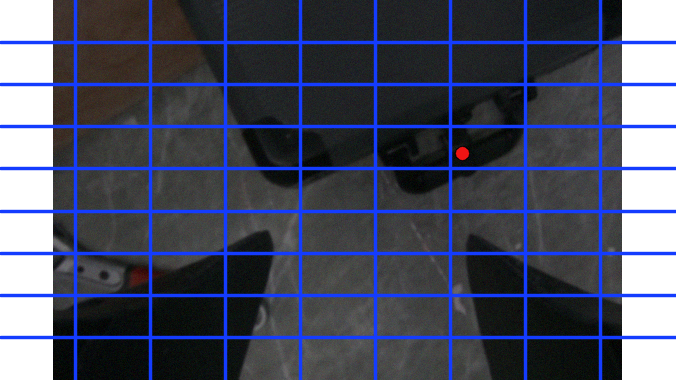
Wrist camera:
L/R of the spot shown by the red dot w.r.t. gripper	right
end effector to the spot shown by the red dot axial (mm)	169
